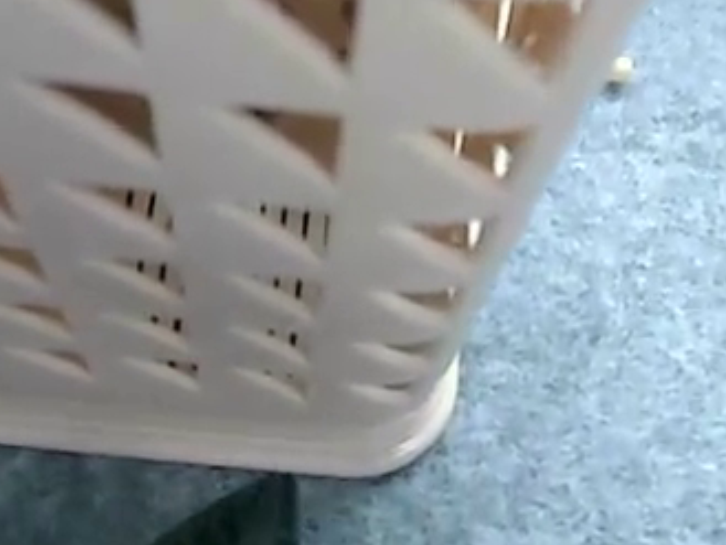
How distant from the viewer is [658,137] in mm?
211

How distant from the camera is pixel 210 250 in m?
0.111

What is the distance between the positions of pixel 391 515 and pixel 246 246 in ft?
0.257

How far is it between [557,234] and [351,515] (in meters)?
0.070

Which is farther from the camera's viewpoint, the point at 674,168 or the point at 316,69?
the point at 674,168

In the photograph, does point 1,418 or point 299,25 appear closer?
point 299,25

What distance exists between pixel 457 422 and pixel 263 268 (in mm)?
77

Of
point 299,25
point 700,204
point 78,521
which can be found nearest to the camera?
point 299,25

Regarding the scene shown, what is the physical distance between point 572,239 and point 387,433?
60 millimetres

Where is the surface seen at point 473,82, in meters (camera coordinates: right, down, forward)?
(0.009, -0.015, 0.081)

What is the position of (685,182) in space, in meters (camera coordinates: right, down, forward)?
(0.067, -0.019, 0.207)

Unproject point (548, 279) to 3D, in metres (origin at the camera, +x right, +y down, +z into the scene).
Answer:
(0.036, 0.001, 0.194)

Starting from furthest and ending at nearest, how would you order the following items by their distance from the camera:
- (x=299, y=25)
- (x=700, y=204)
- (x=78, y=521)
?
(x=700, y=204), (x=78, y=521), (x=299, y=25)

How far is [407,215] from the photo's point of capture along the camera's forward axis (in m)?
0.100

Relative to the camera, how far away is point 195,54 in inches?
3.17

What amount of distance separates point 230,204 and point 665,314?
11.8 centimetres

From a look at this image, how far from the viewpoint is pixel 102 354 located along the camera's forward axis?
0.142 m

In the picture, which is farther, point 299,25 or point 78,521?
point 78,521

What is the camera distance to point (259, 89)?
3.30 inches

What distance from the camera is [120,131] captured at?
0.092m

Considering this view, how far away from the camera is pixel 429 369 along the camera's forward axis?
0.459 ft

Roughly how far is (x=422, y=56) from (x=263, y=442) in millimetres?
104

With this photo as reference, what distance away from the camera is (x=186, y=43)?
79 millimetres
